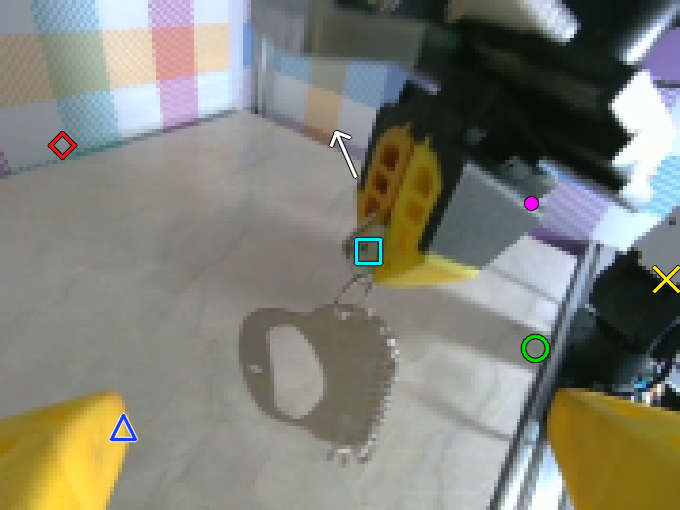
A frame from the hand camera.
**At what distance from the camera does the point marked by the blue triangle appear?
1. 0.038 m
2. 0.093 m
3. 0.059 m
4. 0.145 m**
2

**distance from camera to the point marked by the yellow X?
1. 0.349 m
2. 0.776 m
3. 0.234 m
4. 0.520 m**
1

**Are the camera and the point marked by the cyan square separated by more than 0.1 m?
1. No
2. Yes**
2

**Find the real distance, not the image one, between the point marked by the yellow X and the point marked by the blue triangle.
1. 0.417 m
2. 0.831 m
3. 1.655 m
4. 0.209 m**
1

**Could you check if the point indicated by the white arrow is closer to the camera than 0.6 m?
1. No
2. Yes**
1

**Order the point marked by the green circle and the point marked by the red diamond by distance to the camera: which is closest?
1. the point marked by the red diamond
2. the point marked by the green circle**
2

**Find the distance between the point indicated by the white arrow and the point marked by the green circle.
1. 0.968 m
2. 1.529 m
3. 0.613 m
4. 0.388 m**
3

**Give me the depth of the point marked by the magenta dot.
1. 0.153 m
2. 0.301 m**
1

